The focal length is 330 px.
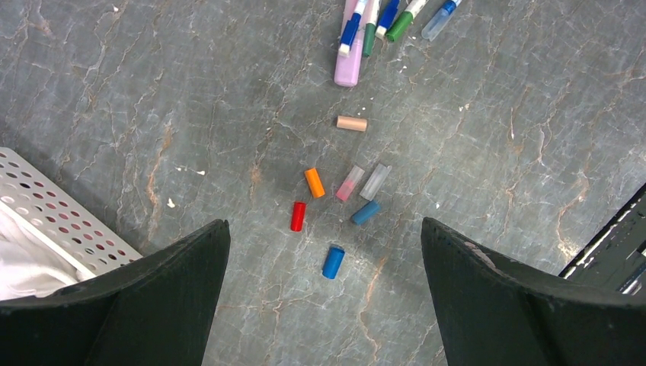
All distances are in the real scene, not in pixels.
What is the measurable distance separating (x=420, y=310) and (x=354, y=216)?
0.135 m

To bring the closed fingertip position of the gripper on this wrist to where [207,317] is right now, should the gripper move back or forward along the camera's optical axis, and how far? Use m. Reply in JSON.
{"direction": "back", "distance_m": 0.027}

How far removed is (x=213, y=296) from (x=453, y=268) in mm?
90

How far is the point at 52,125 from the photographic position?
34.1cm

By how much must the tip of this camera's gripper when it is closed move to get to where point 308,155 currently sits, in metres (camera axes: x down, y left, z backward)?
(-0.048, 0.019, -0.201)

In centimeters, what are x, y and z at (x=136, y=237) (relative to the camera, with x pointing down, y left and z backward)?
(5.8, 20.7, -35.4)

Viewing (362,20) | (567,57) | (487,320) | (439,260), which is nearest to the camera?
(487,320)

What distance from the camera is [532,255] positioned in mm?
367

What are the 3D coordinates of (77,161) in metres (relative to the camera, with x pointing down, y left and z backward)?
(-0.024, 0.265, -0.345)

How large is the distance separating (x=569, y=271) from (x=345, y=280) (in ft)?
0.836

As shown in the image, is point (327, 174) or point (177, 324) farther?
point (327, 174)

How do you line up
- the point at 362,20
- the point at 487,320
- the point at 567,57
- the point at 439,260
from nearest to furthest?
1. the point at 487,320
2. the point at 439,260
3. the point at 362,20
4. the point at 567,57

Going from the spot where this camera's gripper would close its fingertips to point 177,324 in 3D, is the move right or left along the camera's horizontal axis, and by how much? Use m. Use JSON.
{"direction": "left", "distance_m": 0.043}

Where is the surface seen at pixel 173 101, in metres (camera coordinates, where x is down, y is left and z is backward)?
(-0.086, 0.162, -0.342)

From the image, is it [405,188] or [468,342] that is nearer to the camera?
[468,342]

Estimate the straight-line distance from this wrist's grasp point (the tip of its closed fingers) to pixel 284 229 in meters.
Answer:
0.215

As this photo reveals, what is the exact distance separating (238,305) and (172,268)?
0.297 meters

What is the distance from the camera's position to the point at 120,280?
0.267ft

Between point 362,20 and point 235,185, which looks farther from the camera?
point 235,185

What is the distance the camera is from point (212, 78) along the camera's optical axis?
0.341m

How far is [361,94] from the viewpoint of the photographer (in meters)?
0.346

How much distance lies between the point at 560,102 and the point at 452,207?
16.1 cm

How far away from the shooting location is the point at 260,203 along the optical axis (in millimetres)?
354

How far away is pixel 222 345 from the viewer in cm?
36.8

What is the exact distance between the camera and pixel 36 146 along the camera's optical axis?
34.3 cm

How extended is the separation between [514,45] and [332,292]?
12.97 inches

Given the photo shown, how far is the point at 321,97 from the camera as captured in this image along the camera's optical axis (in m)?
0.345
